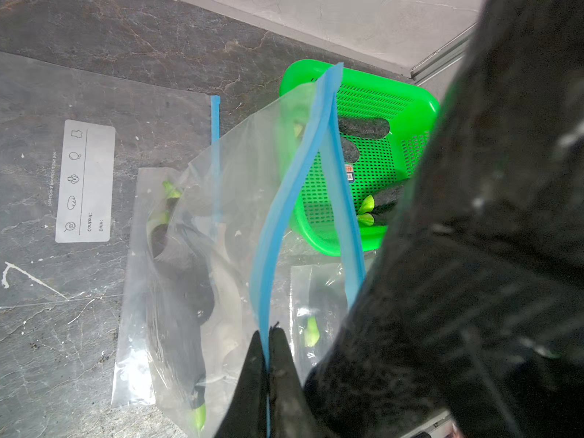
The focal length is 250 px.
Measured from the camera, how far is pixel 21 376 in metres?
0.228

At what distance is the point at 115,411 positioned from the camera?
0.264 meters

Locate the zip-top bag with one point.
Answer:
[223, 235]

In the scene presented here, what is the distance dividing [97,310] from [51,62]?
0.290 metres

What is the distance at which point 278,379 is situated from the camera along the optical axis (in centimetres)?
7.1

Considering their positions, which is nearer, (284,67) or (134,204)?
(134,204)

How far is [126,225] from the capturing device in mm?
290

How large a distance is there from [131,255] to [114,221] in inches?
1.78

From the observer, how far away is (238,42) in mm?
409

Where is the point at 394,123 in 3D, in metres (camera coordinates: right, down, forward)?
(0.221, -0.197, 0.554)

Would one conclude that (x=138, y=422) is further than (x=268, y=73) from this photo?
No

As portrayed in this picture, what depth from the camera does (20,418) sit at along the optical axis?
0.225 metres

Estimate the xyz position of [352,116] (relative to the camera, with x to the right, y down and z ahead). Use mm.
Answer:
(118, -192, 495)

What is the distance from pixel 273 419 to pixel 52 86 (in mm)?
408

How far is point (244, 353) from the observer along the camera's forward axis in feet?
0.927

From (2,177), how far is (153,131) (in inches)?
6.54

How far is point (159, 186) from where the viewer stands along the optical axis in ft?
1.034

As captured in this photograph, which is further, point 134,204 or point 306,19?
point 306,19
